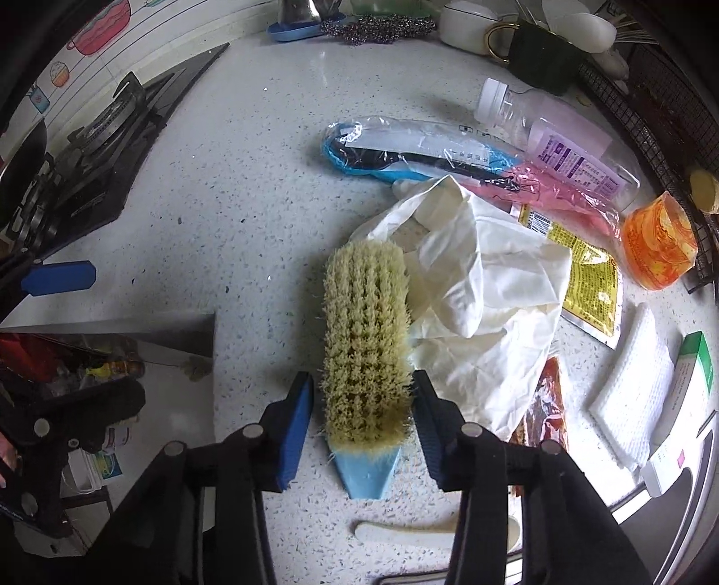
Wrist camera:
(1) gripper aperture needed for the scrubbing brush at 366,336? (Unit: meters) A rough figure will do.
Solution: Looks like 0.03 meters.
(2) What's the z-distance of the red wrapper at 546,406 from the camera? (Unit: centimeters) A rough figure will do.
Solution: Maybe 12 centimeters.
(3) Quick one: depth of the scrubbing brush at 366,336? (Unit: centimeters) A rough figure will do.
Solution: Maybe 11 centimeters.
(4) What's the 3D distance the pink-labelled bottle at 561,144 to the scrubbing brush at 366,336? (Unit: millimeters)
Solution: I get 184 millimeters.
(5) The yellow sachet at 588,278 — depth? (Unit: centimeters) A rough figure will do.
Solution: Somewhere near 13 centimeters.
